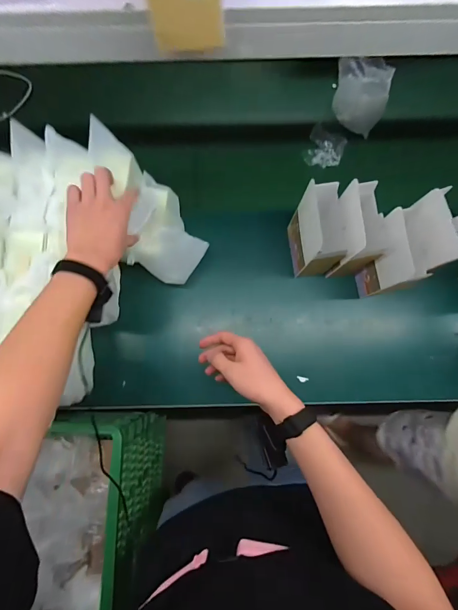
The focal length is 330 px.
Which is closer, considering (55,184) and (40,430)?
(40,430)

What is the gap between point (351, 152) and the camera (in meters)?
0.79

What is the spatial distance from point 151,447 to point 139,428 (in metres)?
0.15

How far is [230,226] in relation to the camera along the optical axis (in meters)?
0.74

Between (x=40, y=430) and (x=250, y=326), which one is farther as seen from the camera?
(x=250, y=326)

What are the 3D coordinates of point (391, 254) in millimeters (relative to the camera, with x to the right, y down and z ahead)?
(280, -87, 570)

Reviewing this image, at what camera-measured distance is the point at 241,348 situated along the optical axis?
0.48m

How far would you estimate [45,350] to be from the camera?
0.33 metres

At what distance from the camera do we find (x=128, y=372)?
28.58 inches

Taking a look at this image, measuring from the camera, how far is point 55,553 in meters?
0.85

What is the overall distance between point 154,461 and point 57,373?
66.8 cm

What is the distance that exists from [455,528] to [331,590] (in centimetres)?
122.9

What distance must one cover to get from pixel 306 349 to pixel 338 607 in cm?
48.3

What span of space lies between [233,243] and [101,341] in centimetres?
35.8

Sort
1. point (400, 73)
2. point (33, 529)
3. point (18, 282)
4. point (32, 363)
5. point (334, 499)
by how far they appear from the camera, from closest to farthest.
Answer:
point (32, 363), point (334, 499), point (18, 282), point (33, 529), point (400, 73)

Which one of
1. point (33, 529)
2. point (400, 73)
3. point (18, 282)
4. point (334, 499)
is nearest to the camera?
point (334, 499)

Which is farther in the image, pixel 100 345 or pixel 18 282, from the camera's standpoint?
pixel 100 345

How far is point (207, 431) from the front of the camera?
3.456 ft

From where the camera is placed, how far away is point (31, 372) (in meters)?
0.32

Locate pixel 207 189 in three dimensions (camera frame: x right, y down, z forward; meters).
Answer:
(-0.047, -0.258, 0.739)

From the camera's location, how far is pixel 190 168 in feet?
2.41

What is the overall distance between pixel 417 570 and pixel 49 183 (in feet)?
2.34

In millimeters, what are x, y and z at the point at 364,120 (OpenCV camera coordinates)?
(315, -429, 772)
